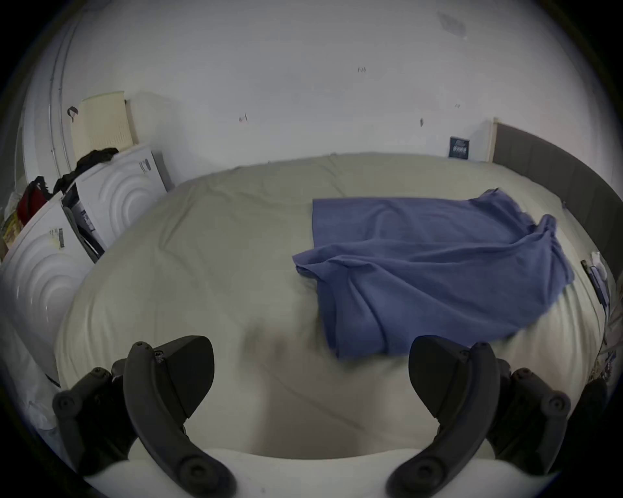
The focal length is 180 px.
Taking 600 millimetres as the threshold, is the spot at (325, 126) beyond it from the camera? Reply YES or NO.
YES
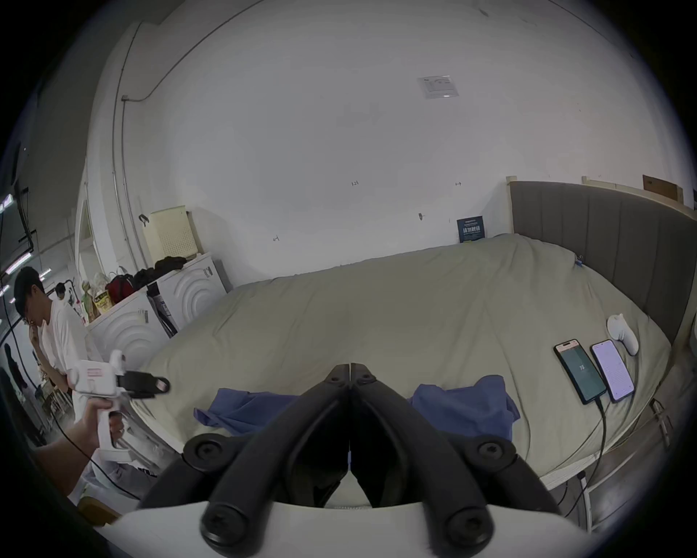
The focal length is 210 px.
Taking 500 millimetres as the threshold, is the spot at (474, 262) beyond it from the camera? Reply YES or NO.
YES
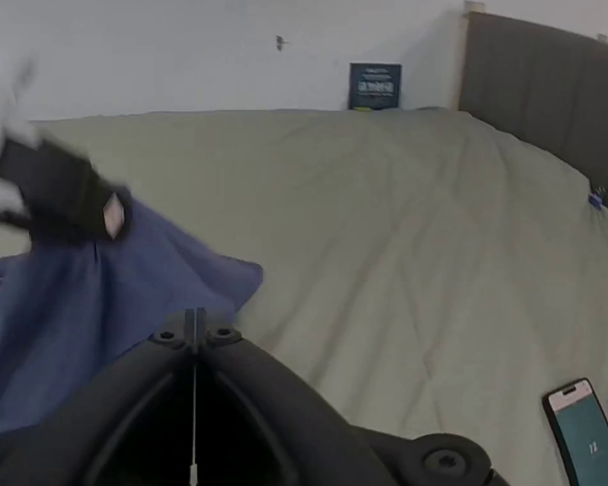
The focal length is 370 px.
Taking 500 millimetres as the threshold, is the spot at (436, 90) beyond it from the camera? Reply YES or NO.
YES
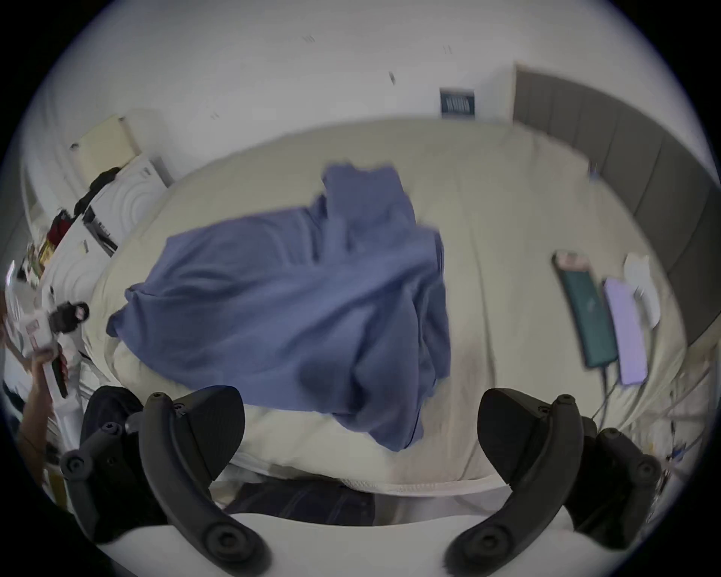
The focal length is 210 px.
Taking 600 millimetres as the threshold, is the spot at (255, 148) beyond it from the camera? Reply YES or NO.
YES
